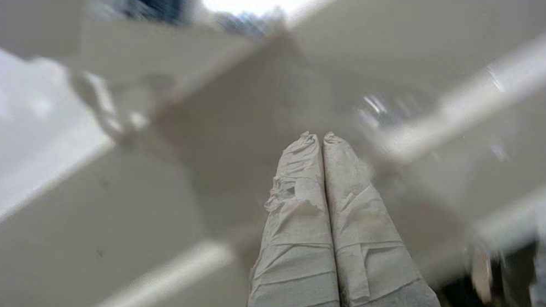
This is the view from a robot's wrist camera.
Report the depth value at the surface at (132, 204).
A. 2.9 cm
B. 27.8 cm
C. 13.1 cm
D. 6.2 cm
B
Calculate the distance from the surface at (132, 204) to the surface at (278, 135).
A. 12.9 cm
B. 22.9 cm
A
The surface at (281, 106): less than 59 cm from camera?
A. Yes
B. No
A
